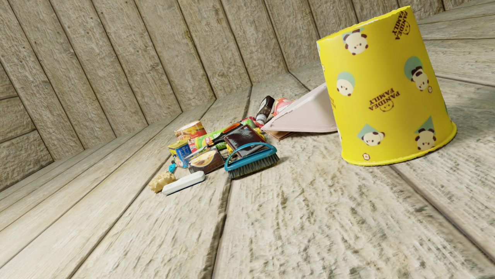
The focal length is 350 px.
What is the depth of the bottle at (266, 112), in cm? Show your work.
Opposite edges: (270, 95), (259, 123)
True span parallel to the image plane ≈ 11.6 cm
Span in the image = √((270 − 259)² + (123 − 95)²) = 30 px
Depth = focal length × true span / span in the image = 350 × 11.6 / 30 = 135.3 cm
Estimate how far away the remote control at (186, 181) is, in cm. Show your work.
Opposite edges: (161, 191), (204, 174)
True span parallel to the image plane ≈ 13.3 cm
Span in the image = √((204 − 161)² + (191 − 174)²) = 46 px
Depth = focal length × true span / span in the image = 350 × 13.3 / 46 = 101.2 cm
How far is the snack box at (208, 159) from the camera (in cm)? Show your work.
Opposite edges: (189, 171), (221, 154)
True span parallel to the image plane ≈ 11.1 cm
Span in the image = √((221 − 189)² + (171 − 154)²) = 36 px
Depth = focal length × true span / span in the image = 350 × 11.1 / 36 = 107.9 cm
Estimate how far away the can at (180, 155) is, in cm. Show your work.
Opposite edges: (176, 141), (187, 167)
True span parallel to the image plane ≈ 9.9 cm
Span in the image = √((187 − 176)² + (167 − 141)²) = 28 px
Depth = focal length × true span / span in the image = 350 × 9.9 / 28 = 123.8 cm
